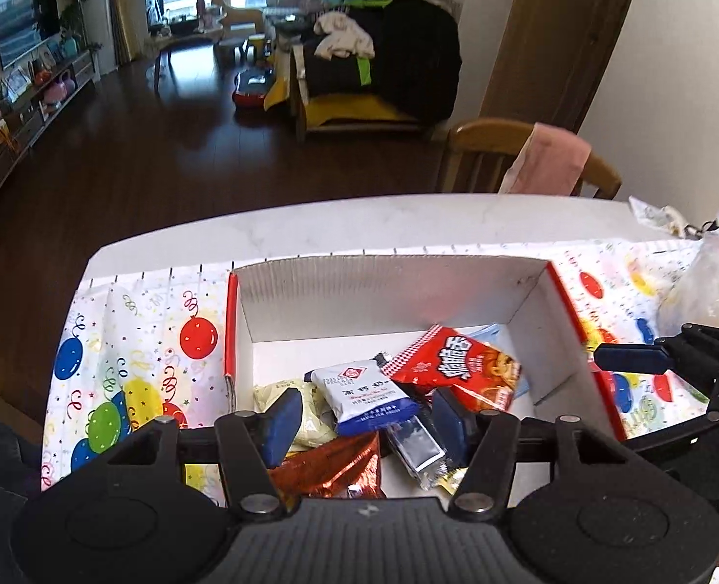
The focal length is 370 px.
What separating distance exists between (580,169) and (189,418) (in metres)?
0.869

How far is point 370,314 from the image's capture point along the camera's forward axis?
33.4cm

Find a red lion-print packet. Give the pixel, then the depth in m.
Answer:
[457, 369], 0.283 m

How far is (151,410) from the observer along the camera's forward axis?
285 millimetres

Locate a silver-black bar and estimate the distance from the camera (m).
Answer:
[416,445], 0.261 m

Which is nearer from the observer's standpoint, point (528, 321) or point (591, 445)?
point (591, 445)

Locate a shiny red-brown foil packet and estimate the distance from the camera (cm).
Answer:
(330,469), 22.8 cm

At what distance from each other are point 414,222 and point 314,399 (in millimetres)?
286

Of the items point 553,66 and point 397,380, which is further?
point 553,66

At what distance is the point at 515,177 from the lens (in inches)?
30.45

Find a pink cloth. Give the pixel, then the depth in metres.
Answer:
[548, 159], 0.704 metres

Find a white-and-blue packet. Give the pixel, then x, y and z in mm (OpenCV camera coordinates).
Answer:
(367, 396), at (6, 76, 261)

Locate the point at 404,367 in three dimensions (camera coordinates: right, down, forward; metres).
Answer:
(0.037, 0.062, 0.295)

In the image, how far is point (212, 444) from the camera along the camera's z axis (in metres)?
0.086

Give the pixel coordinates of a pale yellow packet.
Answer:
[274,391]

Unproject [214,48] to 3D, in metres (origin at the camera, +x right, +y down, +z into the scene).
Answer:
(-1.420, -2.390, 2.775)

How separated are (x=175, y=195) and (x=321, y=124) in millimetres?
826

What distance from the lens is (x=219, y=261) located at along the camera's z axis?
0.403 m

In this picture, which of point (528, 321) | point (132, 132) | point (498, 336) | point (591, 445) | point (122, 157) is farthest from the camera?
point (132, 132)

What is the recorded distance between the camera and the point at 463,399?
10.25 inches

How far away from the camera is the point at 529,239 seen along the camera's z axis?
48.4 cm

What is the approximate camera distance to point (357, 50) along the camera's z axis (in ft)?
4.630

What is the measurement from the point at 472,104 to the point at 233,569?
7.850 feet
